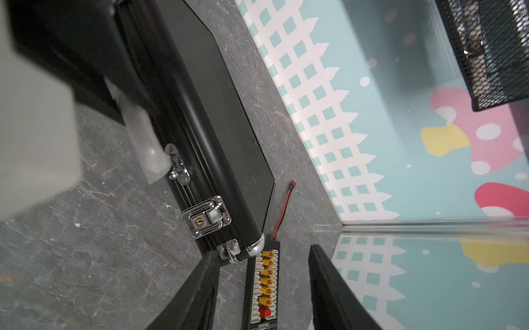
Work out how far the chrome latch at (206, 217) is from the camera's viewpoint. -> approximately 157 millimeters
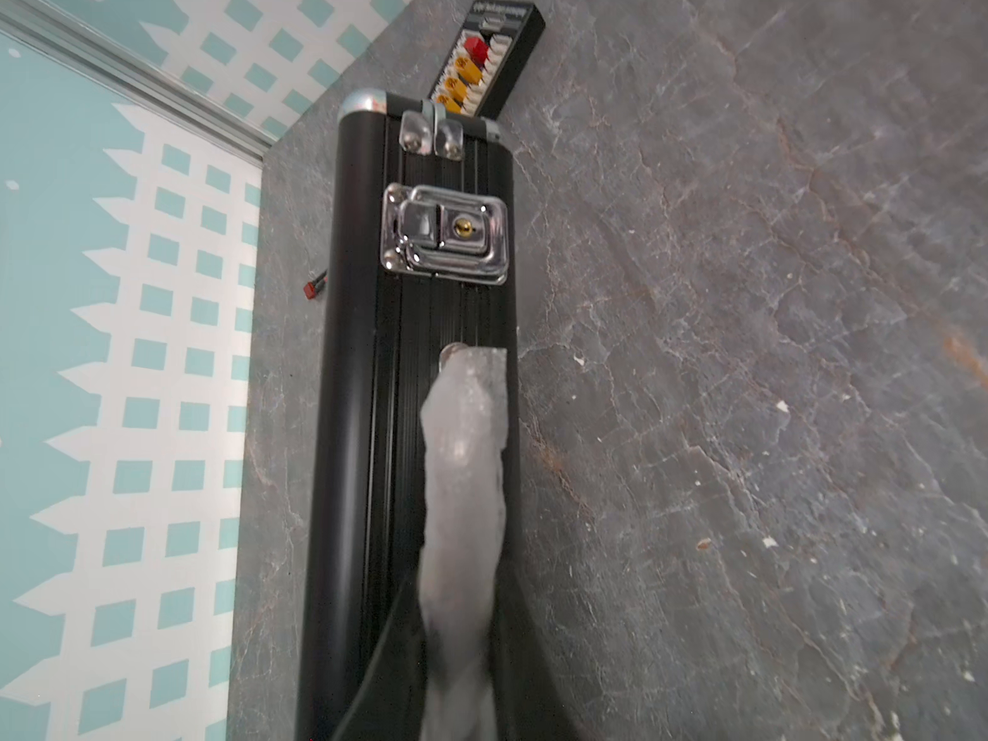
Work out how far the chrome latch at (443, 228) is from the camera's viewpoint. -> approximately 132 millimeters
